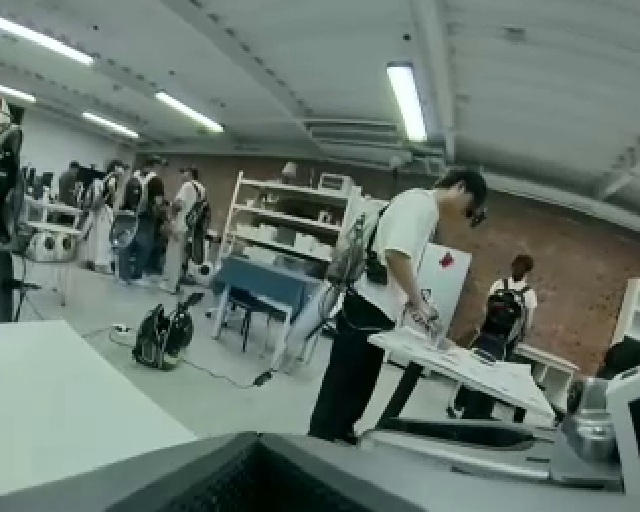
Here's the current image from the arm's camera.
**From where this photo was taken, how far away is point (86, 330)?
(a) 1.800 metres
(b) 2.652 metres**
(a) 1.800 metres

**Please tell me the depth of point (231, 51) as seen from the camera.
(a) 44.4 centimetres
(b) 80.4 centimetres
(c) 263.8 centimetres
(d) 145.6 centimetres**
(c) 263.8 centimetres

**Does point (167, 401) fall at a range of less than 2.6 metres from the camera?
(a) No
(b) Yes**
(b) Yes

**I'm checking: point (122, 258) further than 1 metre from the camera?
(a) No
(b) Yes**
(b) Yes

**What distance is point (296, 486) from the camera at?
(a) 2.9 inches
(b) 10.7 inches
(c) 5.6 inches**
(a) 2.9 inches

